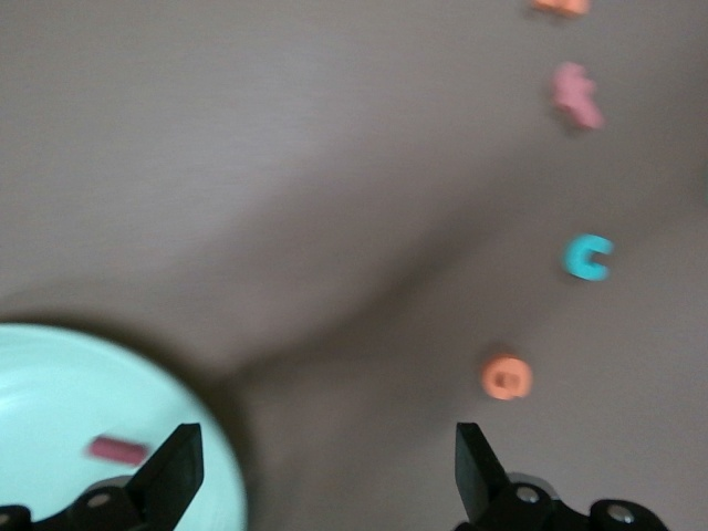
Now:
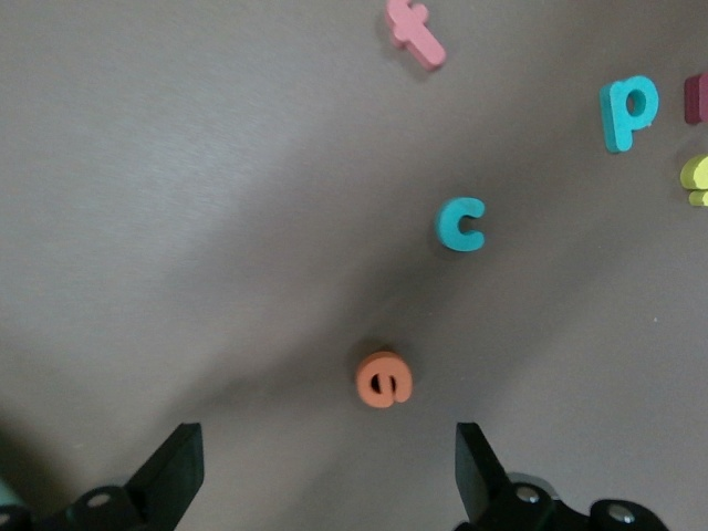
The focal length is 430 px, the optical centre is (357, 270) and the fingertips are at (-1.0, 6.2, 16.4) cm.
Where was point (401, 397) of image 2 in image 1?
[520, 393]
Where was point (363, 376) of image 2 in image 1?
[489, 371]
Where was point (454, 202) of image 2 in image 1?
[584, 238]
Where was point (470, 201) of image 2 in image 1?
[600, 240]
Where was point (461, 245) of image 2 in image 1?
[585, 274]
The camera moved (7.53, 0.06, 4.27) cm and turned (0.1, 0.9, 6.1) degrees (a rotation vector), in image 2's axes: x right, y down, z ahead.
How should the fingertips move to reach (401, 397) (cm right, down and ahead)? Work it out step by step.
Match in image 1: (520, 393)
Lens distortion: small
With the camera's turn undone = (520, 393) rotated by (-0.1, -0.9, -6.1) degrees = (524, 376)
Disparity in x = 524 - 401 = 123 px
Pixels from centre = 524 - 357 = 167 px
Depth = (focal length × move right - pixels from centre × move ahead) / disparity = (430 × 7.53 - 167 × 4.27) / 123 = (3237.9 - 713.09) / 123 = 2524.81 / 123 = 20.5 cm
Right of the camera = (x - centre x) × depth / focal length = (401 - 357) × 20.5 / 430 = 2.1 cm
Down from the camera = (y - centre y) × depth / focal length = (397 - 270) × 20.5 / 430 = 6.1 cm
From the fingertips = (right, down, depth) - fingertips = (2.1, 6.1, 20.5) - (-1.0, 6.2, 16.4) = (3.1, -0.1, 4.1) cm
Between the fingers? no
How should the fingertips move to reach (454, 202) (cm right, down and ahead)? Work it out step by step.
Match in image 1: (584, 238)
Lens distortion: small
With the camera's turn undone = (584, 238) rotated by (-0.1, -0.9, -6.1) degrees = (571, 216)
Disparity in x = 571 - 454 = 117 px
Pixels from centre = 571 - 357 = 214 px
Depth = (focal length × move right - pixels from centre × move ahead) / disparity = (430 × 7.53 - 214 × 4.27) / 117 = (3237.9 - 913.78) / 117 = 2324.12 / 117 = 19.9 cm
Right of the camera = (x - centre x) × depth / focal length = (454 - 357) × 19.9 / 430 = 4.5 cm
Down from the camera = (y - centre y) × depth / focal length = (202 - 270) × 19.9 / 430 = -3.1 cm
From the fingertips = (right, down, depth) - fingertips = (4.5, -3.1, 19.9) - (-1.0, 6.2, 16.4) = (5.5, -9.3, 3.5) cm
Between the fingers? no
